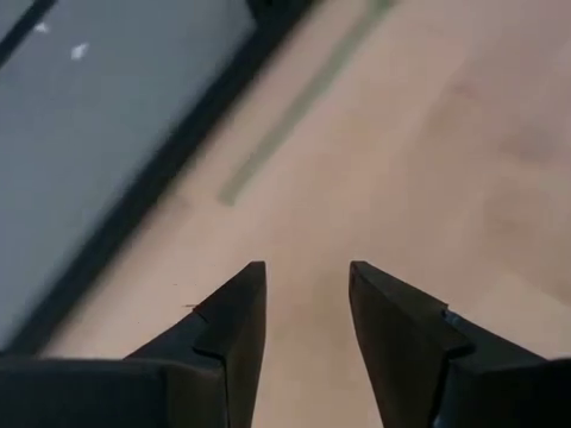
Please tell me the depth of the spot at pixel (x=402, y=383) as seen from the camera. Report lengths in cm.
about 7.5 cm
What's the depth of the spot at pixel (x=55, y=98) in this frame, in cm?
about 29.0 cm
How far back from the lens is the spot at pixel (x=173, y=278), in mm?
about 257 mm
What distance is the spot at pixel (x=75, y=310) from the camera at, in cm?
about 25.8 cm
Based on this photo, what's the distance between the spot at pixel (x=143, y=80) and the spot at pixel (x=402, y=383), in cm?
about 27.9 cm
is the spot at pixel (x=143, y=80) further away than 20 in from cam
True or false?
false
